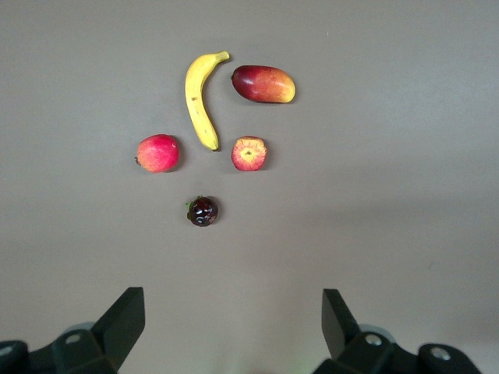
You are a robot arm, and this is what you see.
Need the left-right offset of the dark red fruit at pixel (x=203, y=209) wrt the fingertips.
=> Left: 8.6 cm
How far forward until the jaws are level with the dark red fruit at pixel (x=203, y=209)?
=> About 43.9 cm
